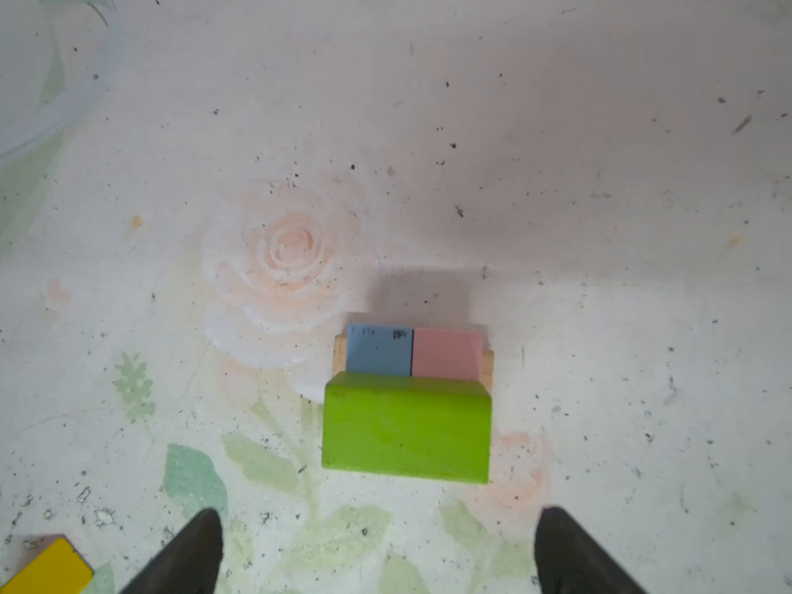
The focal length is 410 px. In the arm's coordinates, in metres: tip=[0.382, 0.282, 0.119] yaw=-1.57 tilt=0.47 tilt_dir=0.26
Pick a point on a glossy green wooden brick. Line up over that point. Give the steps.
Glossy green wooden brick: pixel (407, 426)
Spot straight below the gripper: (394, 445)
Error right in the image ≈ 0.004 m
Error up in the image ≈ 0.006 m
Image right, in the arm's axes = (cos(yaw), sin(yaw)) = (cos(-1.57), sin(-1.57)) = (0.001, -1.000)
Image up, in the arm's axes = (-sin(yaw), cos(yaw)) = (1.000, 0.001)
Move = error right · image right + error up · image up = 0.004 · (0.001, -1.000) + 0.006 · (1.000, 0.001) = (0.006, -0.004) m
New position = tip + move = (0.382, 0.282) + (0.006, -0.004) = (0.388, 0.278) m
Length of the move = √(0.006² + (-0.004)²) = 0.007 m
Lined up before the move (within 0.02 m)? 0.007 < 0.02, so yes
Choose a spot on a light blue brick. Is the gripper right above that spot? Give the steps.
Light blue brick: pixel (379, 351)
Spot straight below the gripper: (394, 445)
Error right in the image ≈ -0.009 m
Error up in the image ≈ 0.028 m
Image right, in the arm's axes = (cos(yaw), sin(yaw)) = (cos(-1.57), sin(-1.57)) = (0.001, -1.000)
Image up, in the arm's axes = (-sin(yaw), cos(yaw)) = (1.000, 0.001)
Move = error right · image right + error up · image up = -0.009 · (0.001, -1.000) + 0.028 · (1.000, 0.001) = (0.028, 0.009) m
New position = tip + move = (0.382, 0.282) + (0.028, 0.009) = (0.410, 0.291) m
Length of the move = √(0.028² + 0.009²) = 0.029 m
Lined up (within 0.02 m)? 0.029 ≥ 0.02, so no
